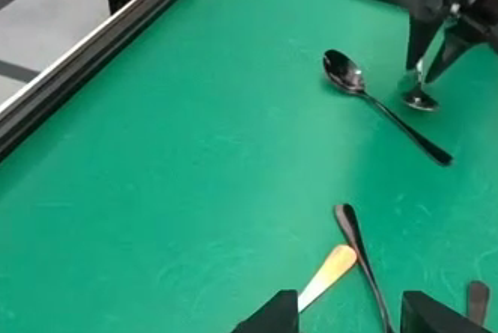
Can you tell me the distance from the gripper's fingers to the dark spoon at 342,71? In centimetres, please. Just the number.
41.7

